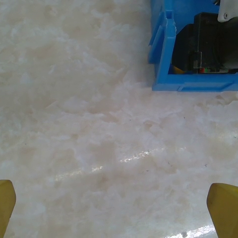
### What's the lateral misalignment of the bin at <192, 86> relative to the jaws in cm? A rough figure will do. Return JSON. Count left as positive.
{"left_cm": -12}

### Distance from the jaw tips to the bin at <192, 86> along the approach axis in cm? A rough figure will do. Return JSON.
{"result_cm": 22}

